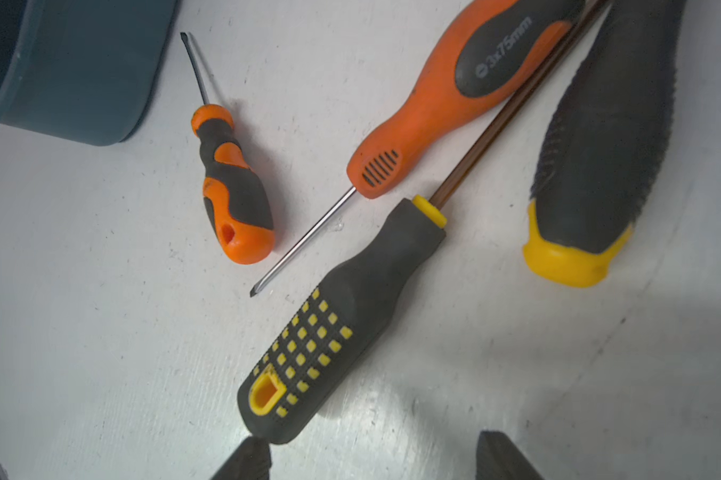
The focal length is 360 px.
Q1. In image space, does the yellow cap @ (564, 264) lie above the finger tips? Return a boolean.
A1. true

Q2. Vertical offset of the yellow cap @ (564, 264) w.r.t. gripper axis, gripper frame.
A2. 4.6cm up

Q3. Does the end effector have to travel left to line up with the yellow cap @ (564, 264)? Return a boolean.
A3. false

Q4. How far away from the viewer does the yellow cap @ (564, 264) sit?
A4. approx. 8.4cm

